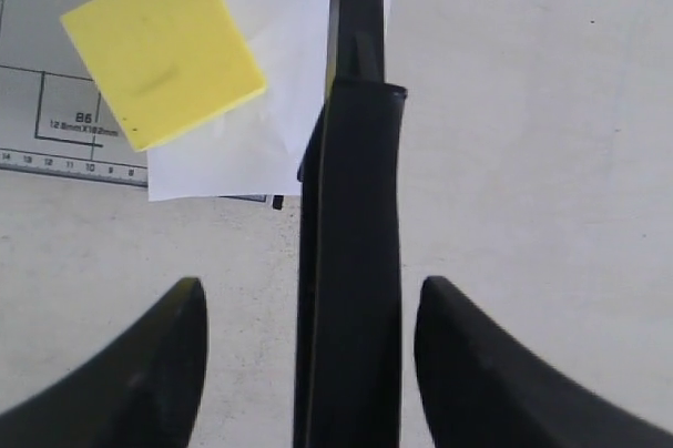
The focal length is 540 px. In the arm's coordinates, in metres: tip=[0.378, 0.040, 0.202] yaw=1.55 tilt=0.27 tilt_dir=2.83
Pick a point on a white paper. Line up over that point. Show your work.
White paper: pixel (264, 139)
Where the gripper would land: (313, 314)
Error right in the image ≈ -0.011 m
Error up in the image ≈ 0.032 m
Image right, in the arm's axes = (cos(yaw), sin(yaw)) = (cos(1.55), sin(1.55)) = (0.021, 1.000)
Image up, in the arm's axes = (-sin(yaw), cos(yaw)) = (-1.000, 0.021)
Move = error right × image right + error up × image up = -0.011 × (0.021, 1.000) + 0.032 × (-1.000, 0.021) = (-0.032, -0.010) m
Goal = tip + move = (0.378, 0.040) + (-0.032, -0.010) = (0.346, 0.030) m
Distance to move = √((-0.032)² + (-0.010)²) = 0.034 m
Lined up to begin with (within 0.02 m)? 0.034 ≥ 0.02, so no
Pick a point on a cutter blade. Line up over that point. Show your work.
Cutter blade: pixel (352, 261)
Where the gripper would land: (313, 314)
Error right in the image ≈ 0.006 m
Error up in the image ≈ 0.015 m
Image right, in the arm's axes = (cos(yaw), sin(yaw)) = (cos(1.55), sin(1.55)) = (0.021, 1.000)
Image up, in the arm's axes = (-sin(yaw), cos(yaw)) = (-1.000, 0.021)
Move = error right × image right + error up × image up = 0.006 × (0.021, 1.000) + 0.015 × (-1.000, 0.021) = (-0.015, 0.006) m
Goal = tip + move = (0.378, 0.040) + (-0.015, 0.006) = (0.363, 0.046) m
Distance to move = √((-0.015)² + 0.006²) = 0.016 m
Lined up to begin with (within 0.02 m)? 0.016 < 0.02, so yes
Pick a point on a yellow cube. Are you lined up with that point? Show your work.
Yellow cube: pixel (164, 50)
Where the gripper would land: (313, 314)
Error right in the image ≈ -0.051 m
Error up in the image ≈ 0.068 m
Image right, in the arm's axes = (cos(yaw), sin(yaw)) = (cos(1.55), sin(1.55)) = (0.021, 1.000)
Image up, in the arm's axes = (-sin(yaw), cos(yaw)) = (-1.000, 0.021)
Move = error right × image right + error up × image up = -0.051 × (0.021, 1.000) + 0.068 × (-1.000, 0.021) = (-0.069, -0.050) m
Goal = tip + move = (0.378, 0.040) + (-0.069, -0.050) = (0.309, -0.010) m
Distance to move = √((-0.069)² + (-0.050)²) = 0.085 m
Lined up (within 0.02 m)? 0.085 ≥ 0.02, so no
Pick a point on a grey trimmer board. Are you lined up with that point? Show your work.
Grey trimmer board: pixel (30, 60)
Where the gripper would land: (313, 314)
Error right in the image ≈ -0.126 m
Error up in the image ≈ 0.067 m
Image right, in the arm's axes = (cos(yaw), sin(yaw)) = (cos(1.55), sin(1.55)) = (0.021, 1.000)
Image up, in the arm's axes = (-sin(yaw), cos(yaw)) = (-1.000, 0.021)
Move = error right × image right + error up × image up = -0.126 × (0.021, 1.000) + 0.067 × (-1.000, 0.021) = (-0.070, -0.125) m
Goal = tip + move = (0.378, 0.040) + (-0.070, -0.125) = (0.308, -0.085) m
Distance to move = √((-0.070)² + (-0.125)²) = 0.143 m
Lined up (within 0.02 m)? 0.143 ≥ 0.02, so no
